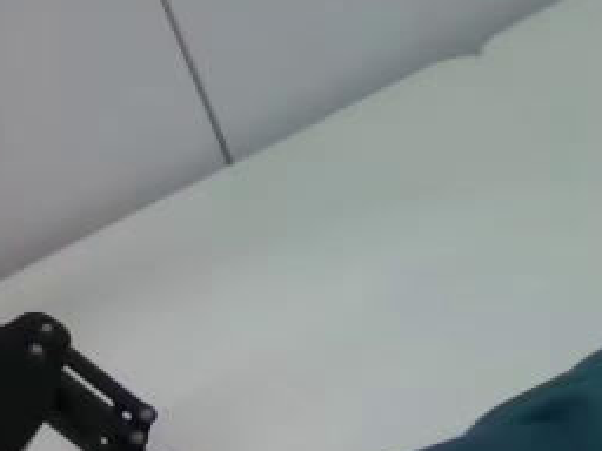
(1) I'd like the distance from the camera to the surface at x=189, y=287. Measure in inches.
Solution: 27.8 inches
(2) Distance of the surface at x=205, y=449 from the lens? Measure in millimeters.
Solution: 565 millimeters
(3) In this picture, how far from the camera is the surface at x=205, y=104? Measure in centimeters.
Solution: 85.0 centimeters
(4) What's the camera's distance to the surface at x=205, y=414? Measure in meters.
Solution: 0.589 meters
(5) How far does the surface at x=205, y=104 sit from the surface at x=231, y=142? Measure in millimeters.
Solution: 28 millimeters
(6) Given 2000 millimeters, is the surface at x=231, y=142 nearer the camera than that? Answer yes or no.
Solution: yes
